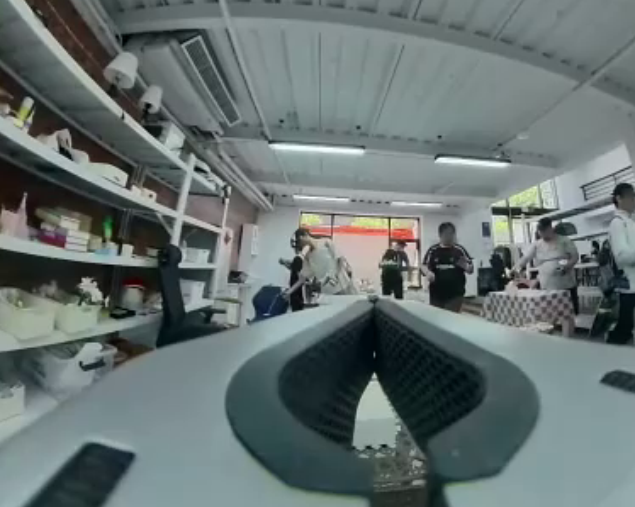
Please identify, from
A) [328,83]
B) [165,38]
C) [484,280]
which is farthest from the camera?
[484,280]

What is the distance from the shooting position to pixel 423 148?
323.6 centimetres

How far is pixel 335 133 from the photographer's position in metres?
3.31

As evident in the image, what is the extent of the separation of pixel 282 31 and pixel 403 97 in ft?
4.81

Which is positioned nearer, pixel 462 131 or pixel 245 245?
pixel 462 131

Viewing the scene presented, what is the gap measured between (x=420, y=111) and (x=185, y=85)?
8.444 feet

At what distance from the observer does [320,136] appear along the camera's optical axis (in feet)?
10.94

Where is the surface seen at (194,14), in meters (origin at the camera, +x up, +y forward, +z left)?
(1.666, 1.336, 1.047)

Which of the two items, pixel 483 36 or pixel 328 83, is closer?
pixel 483 36

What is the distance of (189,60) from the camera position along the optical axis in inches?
66.57

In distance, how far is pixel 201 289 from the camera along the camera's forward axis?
296.9 centimetres

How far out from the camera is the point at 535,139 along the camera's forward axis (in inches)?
101.95

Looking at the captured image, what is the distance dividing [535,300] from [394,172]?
10.990 feet

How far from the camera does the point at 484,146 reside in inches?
122.41

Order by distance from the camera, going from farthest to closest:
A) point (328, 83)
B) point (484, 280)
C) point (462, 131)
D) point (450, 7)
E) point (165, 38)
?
point (484, 280) > point (462, 131) > point (328, 83) > point (165, 38) > point (450, 7)

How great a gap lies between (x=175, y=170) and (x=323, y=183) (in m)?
3.48

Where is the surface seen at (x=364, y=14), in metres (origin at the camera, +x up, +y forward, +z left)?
(1.694, 1.287, -0.260)

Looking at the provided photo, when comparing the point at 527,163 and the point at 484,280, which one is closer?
the point at 527,163

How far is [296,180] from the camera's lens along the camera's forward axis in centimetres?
538.1

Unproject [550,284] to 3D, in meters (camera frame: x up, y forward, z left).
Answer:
(-0.581, 2.444, -2.805)

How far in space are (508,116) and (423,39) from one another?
1.87 m

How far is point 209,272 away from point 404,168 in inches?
142.27

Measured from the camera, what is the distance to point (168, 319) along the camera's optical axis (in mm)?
1905
